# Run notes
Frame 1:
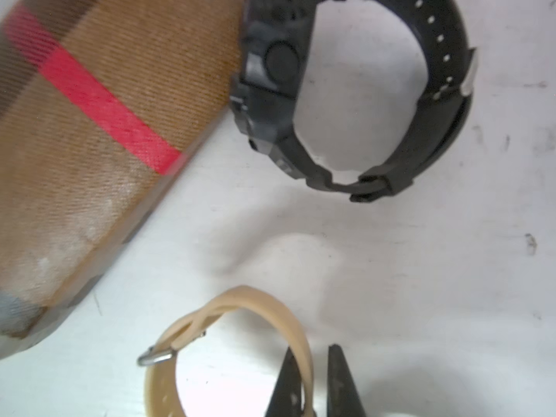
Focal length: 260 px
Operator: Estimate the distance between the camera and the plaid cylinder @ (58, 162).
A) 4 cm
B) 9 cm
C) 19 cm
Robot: B) 9 cm
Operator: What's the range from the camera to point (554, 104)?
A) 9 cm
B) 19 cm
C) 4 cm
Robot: A) 9 cm
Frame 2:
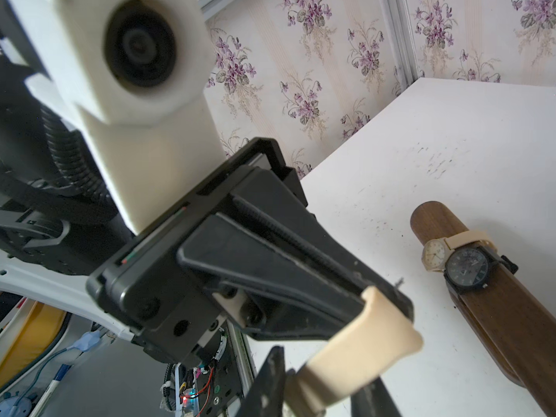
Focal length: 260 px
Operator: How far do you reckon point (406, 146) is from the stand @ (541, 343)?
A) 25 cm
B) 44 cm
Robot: B) 44 cm
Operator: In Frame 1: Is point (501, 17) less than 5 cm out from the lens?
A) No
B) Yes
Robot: A) No
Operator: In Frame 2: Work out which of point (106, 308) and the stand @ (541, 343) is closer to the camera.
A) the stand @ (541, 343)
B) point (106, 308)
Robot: B) point (106, 308)
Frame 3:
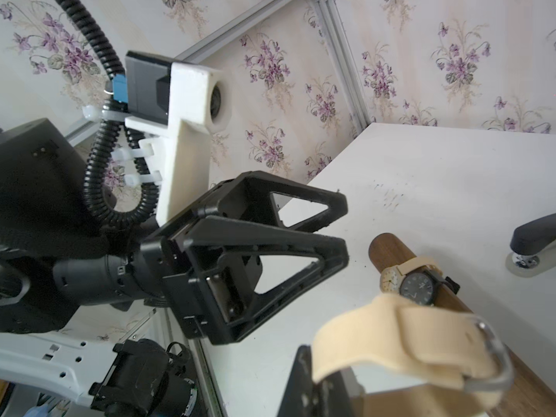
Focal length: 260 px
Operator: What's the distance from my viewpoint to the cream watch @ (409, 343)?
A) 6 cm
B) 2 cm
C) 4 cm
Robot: A) 6 cm
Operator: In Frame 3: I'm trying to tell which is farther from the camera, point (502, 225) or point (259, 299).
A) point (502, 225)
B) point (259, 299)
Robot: A) point (502, 225)
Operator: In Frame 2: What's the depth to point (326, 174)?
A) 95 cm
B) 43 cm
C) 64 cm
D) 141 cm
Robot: C) 64 cm
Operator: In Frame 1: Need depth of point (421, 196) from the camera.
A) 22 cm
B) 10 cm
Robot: B) 10 cm
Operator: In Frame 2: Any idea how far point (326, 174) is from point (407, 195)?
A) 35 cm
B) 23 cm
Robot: B) 23 cm
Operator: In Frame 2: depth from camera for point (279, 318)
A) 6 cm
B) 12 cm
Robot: B) 12 cm
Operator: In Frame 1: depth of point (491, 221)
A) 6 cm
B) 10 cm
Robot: B) 10 cm
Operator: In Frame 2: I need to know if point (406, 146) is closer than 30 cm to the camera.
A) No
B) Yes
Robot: A) No
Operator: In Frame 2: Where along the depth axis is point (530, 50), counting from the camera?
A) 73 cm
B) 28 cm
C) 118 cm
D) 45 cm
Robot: D) 45 cm
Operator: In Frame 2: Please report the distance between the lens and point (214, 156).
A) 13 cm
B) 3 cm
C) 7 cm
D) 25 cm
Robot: A) 13 cm
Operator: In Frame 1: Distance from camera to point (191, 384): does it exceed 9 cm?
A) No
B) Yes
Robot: B) Yes
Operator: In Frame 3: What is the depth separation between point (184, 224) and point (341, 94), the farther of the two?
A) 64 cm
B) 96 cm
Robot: A) 64 cm
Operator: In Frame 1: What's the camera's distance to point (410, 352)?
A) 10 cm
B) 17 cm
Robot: A) 10 cm
